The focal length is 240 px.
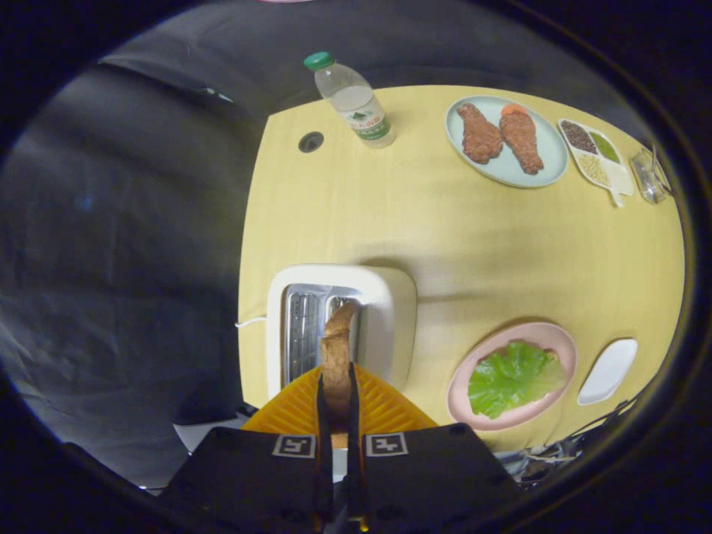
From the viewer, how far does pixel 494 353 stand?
0.911 ft

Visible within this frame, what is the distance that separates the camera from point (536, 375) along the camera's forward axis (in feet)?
0.793

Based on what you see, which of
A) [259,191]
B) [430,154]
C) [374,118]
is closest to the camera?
[374,118]

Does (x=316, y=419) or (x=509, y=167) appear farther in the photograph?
(x=509, y=167)

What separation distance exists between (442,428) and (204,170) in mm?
787

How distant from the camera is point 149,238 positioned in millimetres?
470

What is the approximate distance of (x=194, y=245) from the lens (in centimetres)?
60.4

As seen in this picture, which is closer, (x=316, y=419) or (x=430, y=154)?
(x=316, y=419)

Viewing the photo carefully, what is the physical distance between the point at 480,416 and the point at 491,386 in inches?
2.87

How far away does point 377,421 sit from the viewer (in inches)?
3.18

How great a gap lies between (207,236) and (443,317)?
68.0 cm

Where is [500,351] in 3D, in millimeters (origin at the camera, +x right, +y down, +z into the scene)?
(203, 130, 276)

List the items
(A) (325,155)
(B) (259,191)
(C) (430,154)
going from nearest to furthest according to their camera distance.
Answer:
(C) (430,154)
(A) (325,155)
(B) (259,191)

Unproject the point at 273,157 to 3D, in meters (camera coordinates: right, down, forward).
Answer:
(-0.180, -0.283, 0.470)

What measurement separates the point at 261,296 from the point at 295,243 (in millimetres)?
138

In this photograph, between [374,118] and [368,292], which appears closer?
[368,292]

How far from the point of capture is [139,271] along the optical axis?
455 mm

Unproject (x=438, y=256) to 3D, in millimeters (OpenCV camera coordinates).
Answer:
(118, -18, 334)

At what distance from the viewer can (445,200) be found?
0.334 metres

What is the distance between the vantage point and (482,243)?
1.021 feet

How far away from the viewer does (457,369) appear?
0.283 m

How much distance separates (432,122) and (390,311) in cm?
38.8

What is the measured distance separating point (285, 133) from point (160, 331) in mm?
698
